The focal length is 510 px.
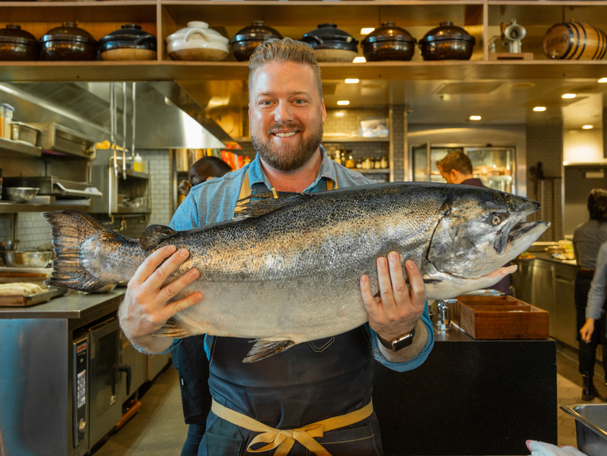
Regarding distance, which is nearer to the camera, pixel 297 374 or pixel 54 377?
pixel 297 374

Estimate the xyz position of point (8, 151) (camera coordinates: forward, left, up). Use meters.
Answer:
(4.06, 2.39, 0.62)

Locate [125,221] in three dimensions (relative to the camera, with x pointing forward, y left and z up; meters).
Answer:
(7.27, 2.56, 0.10)

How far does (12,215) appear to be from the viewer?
192 inches

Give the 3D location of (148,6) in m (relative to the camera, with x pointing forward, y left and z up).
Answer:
(3.28, 1.01, 1.44)

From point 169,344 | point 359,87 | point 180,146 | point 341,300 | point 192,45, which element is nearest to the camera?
point 341,300

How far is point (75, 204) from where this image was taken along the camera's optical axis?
15.9 feet

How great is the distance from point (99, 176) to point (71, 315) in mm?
2893

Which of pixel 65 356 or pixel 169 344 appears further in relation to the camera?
pixel 65 356

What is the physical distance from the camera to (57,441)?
321 centimetres

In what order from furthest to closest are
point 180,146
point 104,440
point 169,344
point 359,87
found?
point 180,146 → point 359,87 → point 104,440 → point 169,344

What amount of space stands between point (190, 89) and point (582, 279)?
4.25m

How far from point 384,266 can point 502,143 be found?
25.0 ft

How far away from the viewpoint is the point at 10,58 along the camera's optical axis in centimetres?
322

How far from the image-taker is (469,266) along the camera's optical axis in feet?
3.91

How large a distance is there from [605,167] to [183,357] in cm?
978

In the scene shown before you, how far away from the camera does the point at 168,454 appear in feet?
12.3

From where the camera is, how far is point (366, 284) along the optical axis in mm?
1212

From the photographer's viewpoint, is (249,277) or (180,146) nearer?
(249,277)

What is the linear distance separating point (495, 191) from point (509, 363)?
207 cm

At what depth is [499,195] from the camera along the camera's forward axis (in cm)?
121

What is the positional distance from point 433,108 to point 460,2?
12.0 ft

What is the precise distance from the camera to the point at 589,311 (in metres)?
4.41
